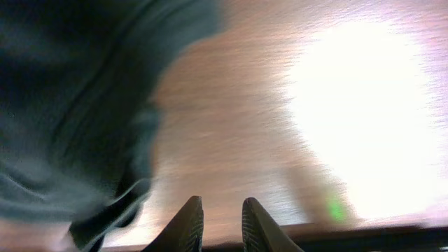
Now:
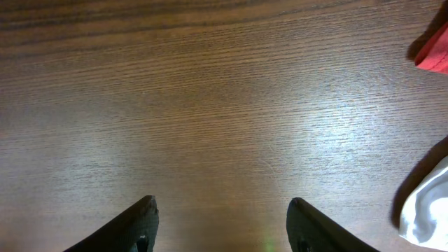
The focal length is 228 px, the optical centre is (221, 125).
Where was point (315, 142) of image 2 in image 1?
out of view
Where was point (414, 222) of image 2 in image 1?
out of view
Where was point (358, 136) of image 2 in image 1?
out of view
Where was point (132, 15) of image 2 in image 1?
out of view
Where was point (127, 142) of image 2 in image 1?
[245, 68]
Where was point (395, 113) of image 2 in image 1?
out of view
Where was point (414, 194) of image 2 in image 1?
out of view
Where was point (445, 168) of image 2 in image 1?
out of view
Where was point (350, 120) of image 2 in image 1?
out of view
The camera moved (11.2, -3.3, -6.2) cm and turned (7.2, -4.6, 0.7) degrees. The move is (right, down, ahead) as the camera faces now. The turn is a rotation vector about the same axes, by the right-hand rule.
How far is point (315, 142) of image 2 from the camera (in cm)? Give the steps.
In image 1: out of view, so can't triangulate
Depth ≈ 20.1 cm
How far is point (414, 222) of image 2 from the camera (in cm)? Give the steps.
In image 1: out of view, so can't triangulate
Depth ≈ 22.9 cm
